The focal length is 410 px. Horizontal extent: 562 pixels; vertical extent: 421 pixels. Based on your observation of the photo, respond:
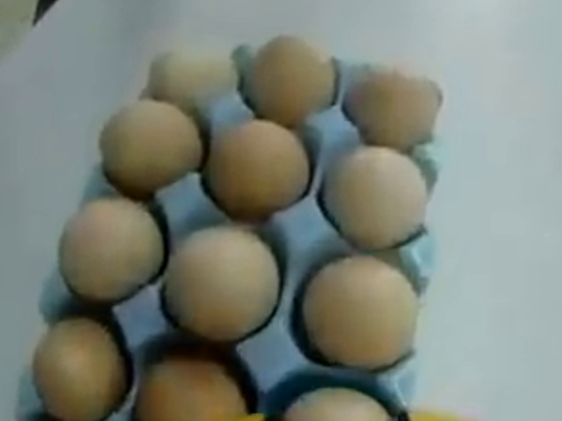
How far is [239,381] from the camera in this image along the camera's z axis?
0.404ft

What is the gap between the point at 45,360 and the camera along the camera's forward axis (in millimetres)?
116

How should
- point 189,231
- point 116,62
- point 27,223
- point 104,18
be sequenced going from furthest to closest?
point 104,18
point 116,62
point 27,223
point 189,231

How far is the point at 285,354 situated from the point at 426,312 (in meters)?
0.071

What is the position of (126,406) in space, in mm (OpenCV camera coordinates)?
(-56, 67, 122)

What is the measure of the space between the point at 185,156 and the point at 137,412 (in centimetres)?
9.7

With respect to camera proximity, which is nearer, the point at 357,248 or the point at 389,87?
the point at 357,248

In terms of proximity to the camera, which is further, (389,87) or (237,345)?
(389,87)

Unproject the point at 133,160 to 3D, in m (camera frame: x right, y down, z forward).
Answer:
(-0.057, -0.019, 0.148)

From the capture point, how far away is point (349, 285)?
0.405ft

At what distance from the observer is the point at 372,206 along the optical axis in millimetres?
137

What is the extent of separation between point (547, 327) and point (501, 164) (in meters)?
0.091

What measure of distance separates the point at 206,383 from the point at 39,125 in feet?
0.681

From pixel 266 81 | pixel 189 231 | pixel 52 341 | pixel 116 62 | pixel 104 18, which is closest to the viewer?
pixel 52 341

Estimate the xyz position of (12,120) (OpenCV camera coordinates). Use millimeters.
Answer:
(-191, -64, 235)

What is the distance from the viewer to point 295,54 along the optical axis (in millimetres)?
170

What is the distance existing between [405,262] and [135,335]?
9.9cm

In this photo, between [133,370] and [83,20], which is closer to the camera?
[133,370]

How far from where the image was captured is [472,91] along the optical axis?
0.218 metres

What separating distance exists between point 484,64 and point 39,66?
321mm

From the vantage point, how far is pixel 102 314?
0.450 feet

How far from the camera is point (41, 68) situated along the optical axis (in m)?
0.257

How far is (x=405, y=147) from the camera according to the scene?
6.13 inches
